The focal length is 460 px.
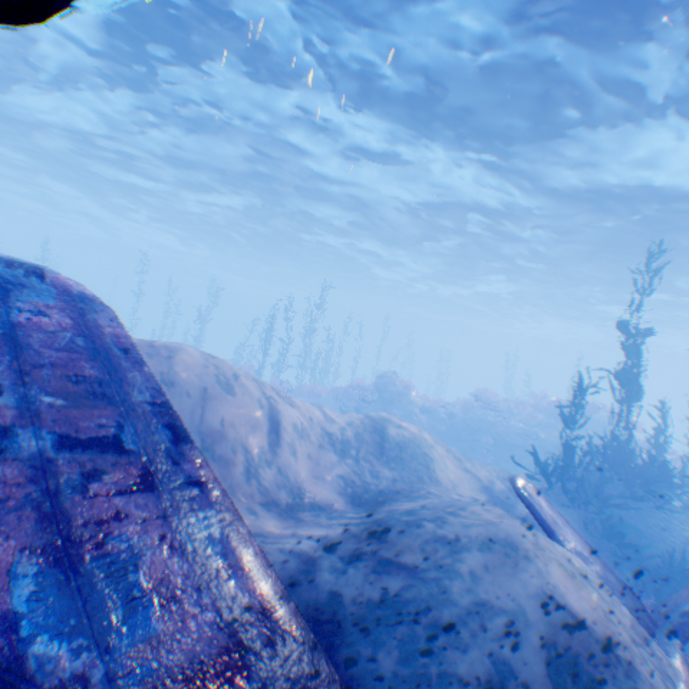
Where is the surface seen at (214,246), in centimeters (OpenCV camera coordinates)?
(-1421, -1090, 4904)

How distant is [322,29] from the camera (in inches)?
489

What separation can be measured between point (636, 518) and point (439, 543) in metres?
8.50

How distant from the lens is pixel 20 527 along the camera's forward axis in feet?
9.50

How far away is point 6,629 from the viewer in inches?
99.8

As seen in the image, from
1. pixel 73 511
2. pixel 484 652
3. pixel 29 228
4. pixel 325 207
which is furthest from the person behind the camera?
pixel 29 228

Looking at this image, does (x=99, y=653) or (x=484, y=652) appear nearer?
(x=99, y=653)

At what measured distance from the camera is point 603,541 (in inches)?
422

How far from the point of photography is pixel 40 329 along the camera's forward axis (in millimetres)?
4026

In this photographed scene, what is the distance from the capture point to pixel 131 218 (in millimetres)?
44142

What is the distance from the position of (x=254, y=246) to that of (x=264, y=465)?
39642mm

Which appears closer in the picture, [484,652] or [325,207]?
[484,652]

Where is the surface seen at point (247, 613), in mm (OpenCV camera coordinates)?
(-757, 2065, 3727)

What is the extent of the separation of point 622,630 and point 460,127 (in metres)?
15.4

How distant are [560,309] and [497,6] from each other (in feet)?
121

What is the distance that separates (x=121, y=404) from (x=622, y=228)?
79.7ft

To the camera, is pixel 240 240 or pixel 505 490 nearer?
pixel 505 490

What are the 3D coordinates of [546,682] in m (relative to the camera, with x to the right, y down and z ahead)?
(1.78, 2.97, 4.38)

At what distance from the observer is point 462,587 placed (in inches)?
193

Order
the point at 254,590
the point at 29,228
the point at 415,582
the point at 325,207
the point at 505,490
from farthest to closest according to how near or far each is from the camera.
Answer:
the point at 29,228 → the point at 325,207 → the point at 505,490 → the point at 415,582 → the point at 254,590

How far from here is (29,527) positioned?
9.63ft

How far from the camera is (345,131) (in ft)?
59.1

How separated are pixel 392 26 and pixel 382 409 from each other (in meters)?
17.1
